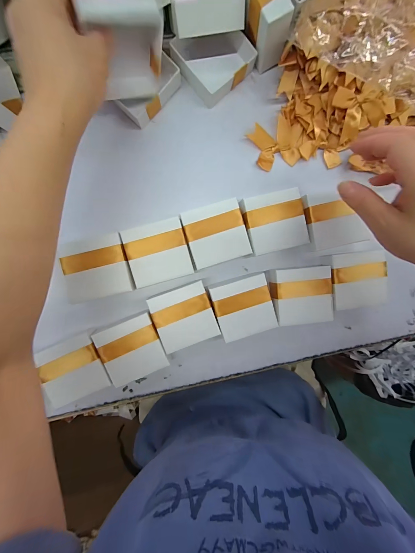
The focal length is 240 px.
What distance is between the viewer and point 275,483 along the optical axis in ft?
0.664

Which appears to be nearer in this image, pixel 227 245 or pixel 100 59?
pixel 100 59

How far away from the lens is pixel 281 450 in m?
0.225

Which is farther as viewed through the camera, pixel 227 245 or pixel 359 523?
pixel 227 245

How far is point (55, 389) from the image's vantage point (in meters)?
0.280

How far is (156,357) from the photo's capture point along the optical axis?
0.938 feet

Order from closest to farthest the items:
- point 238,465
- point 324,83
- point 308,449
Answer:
1. point 238,465
2. point 308,449
3. point 324,83

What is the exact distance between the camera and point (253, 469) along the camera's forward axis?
0.210 metres

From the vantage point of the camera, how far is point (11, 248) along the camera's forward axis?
160 mm

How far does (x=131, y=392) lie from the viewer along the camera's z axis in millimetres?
313

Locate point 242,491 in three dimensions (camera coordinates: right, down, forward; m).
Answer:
(0.029, 0.175, 0.196)

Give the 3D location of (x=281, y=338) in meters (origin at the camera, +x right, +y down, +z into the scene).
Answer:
(0.102, 0.086, 0.333)

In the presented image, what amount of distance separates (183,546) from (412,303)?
1.236ft

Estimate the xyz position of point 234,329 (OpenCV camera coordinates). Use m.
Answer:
(0.033, 0.065, 0.293)

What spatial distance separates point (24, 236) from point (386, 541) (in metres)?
0.316

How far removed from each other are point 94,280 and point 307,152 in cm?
30.0

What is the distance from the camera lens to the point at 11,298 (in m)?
0.160

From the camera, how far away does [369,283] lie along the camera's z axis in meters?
0.308

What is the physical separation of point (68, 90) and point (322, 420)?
1.688 ft

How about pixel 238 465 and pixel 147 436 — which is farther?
pixel 147 436

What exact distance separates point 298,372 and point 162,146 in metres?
0.410

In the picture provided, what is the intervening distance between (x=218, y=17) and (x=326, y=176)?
0.684 feet

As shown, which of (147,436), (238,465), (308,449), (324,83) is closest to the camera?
(238,465)
